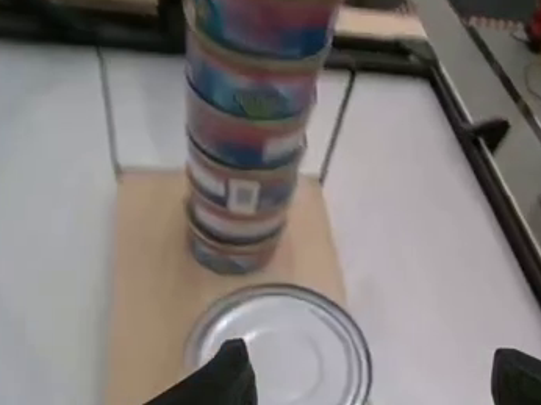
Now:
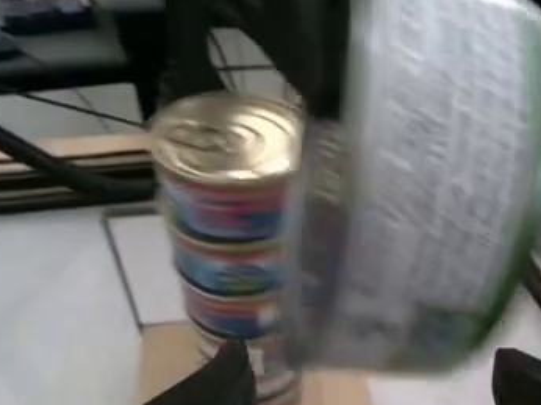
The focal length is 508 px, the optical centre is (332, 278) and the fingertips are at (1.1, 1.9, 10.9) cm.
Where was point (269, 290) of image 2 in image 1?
[285, 119]
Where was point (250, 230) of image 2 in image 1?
[284, 47]
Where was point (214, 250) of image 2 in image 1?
[240, 64]
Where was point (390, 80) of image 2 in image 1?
out of view
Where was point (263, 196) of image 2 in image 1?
[310, 8]
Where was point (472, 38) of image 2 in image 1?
out of view
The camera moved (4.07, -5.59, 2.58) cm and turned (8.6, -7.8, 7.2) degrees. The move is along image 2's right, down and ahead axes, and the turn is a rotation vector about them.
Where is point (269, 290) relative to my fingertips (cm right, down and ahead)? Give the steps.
Same point in image 1: (285, 119)
Lens distortion: small
Corrected for the turn = (285, 119) rotated by (-8.6, 7.8, -7.2) degrees = (341, 203)
Parallax in y = 203 - 290 = -87 px
Pixels from centre = 203 - 278 = -75 px
Depth = (focal length * move down - pixels from centre * move ahead) / parallax = (508 * (-5.59) - (-75) * 2.58) / (-87) = (-2839.72 - (-193.5)) / (-87) = -2646.22 / (-87) = 30.4 cm
Right of the camera = (x - centre x) * depth / focal length = (269 - 332) * 30.4 / 508 = -3.8 cm
Down from the camera = (y - centre y) * depth / focal length = (290 - 278) * 30.4 / 508 = 0.7 cm
From the fingertips = (right, down, depth) - fingertips = (-3.8, 0.7, 30.4) - (1.1, 1.9, 10.9) = (-4.9, -1.2, 19.5) cm
Between the fingers? no
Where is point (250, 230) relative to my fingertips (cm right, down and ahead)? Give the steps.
Same point in image 1: (284, 47)
Lens distortion: small
Corrected for the turn = (284, 47) rotated by (-8.6, 7.8, -7.2) degrees = (332, 138)
Parallax in y = 138 - 230 = -92 px
Pixels from centre = 138 - 278 = -140 px
Depth = (focal length * move down - pixels from centre * move ahead) / parallax = (508 * (-5.59) - (-140) * 2.58) / (-92) = (-2839.72 - (-361.2)) / (-92) = -2478.52 / (-92) = 26.9 cm
Right of the camera = (x - centre x) * depth / focal length = (250 - 332) * 26.9 / 508 = -4.3 cm
Down from the camera = (y - centre y) * depth / focal length = (230 - 278) * 26.9 / 508 = -2.5 cm
From the fingertips = (right, down, depth) - fingertips = (-4.3, -2.5, 26.9) - (1.1, 1.9, 10.9) = (-5.4, -4.4, 16.0) cm
Between the fingers? no
